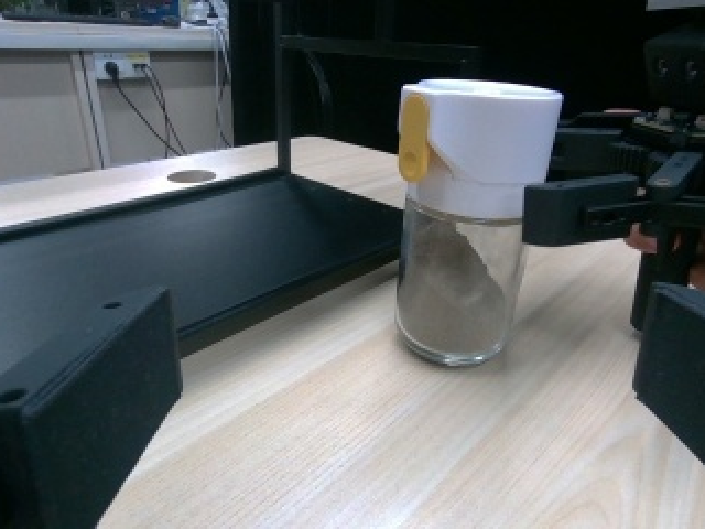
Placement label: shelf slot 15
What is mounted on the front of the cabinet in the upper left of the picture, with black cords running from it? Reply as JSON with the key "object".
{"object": "power outlet"}
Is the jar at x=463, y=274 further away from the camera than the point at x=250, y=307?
no
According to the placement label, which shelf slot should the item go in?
Slot 15
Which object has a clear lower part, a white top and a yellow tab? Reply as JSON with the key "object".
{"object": "seasoning jar"}
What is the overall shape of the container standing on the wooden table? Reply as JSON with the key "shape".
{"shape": "cylindrical"}
